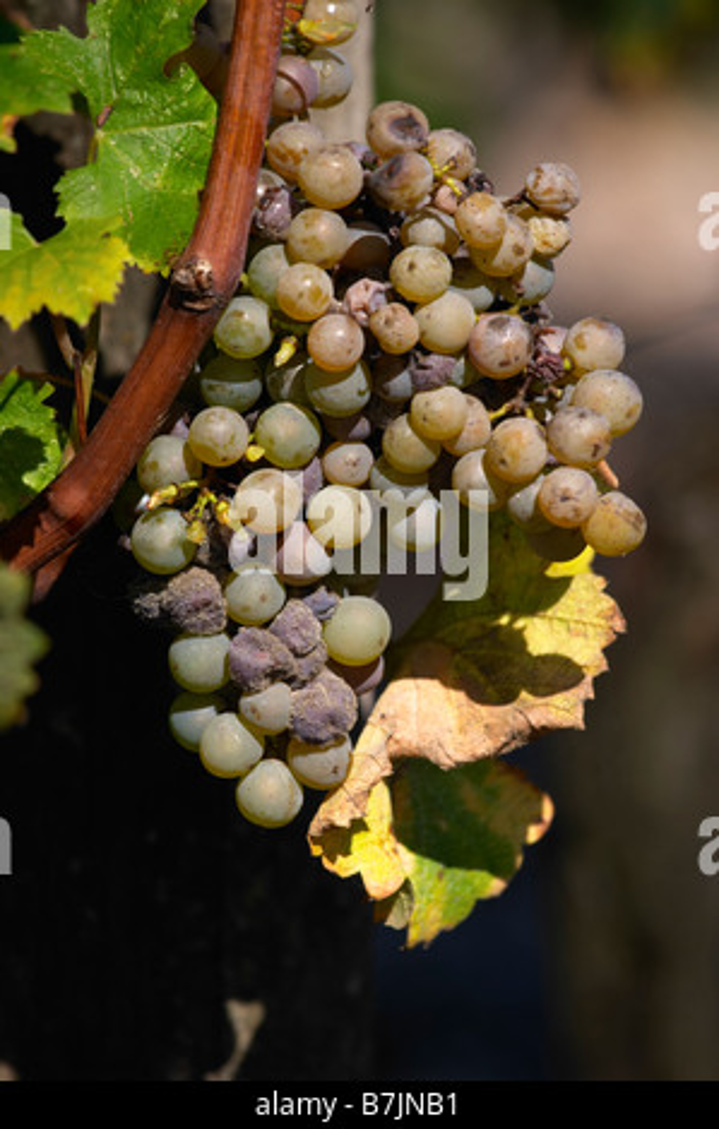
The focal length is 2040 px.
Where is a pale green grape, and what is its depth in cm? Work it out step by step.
Location: (270, 793)
Endpoints: (265, 760), (272, 825)
Size in pixels = sqrt((272 - 265)**2 + (825 - 760)**2) = 65 px
Physical size ~ 1.5 cm
Distance = focal length * physical size / size in pixels = 2040 * 1.5 / 65 = 47.1 cm
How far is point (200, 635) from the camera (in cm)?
46.8
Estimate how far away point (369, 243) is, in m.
0.45
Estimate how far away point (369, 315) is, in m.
0.45
